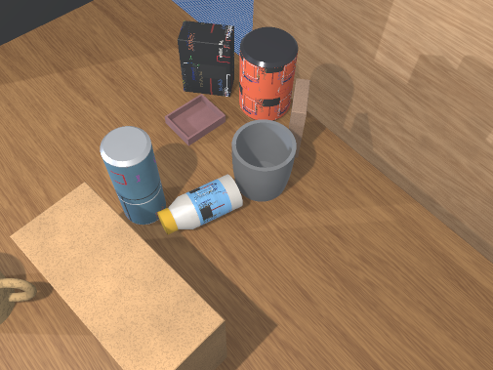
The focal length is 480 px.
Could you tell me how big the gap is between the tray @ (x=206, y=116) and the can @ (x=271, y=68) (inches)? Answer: 1.1 inches.
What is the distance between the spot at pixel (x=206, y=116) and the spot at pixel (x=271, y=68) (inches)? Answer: 5.3 inches.
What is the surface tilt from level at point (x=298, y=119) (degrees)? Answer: 90°.
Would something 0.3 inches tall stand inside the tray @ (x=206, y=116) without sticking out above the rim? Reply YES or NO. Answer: YES.
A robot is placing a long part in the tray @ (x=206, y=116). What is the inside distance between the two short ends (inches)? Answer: 2.4 inches.
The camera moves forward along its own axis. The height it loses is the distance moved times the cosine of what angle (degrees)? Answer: 32°.
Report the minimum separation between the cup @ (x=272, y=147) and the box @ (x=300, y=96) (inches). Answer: 0.5 inches.
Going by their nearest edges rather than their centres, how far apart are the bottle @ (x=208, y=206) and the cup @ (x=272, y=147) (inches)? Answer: 0.3 inches.
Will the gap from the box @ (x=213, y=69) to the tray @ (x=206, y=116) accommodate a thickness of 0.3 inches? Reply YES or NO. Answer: YES.
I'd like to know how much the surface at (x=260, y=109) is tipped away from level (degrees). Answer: 90°.
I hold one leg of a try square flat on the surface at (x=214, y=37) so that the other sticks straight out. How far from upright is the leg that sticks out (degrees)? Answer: 0°.
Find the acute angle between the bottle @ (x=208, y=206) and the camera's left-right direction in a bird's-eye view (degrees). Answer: 29°.
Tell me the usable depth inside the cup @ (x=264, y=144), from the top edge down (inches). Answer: 2.9 inches.
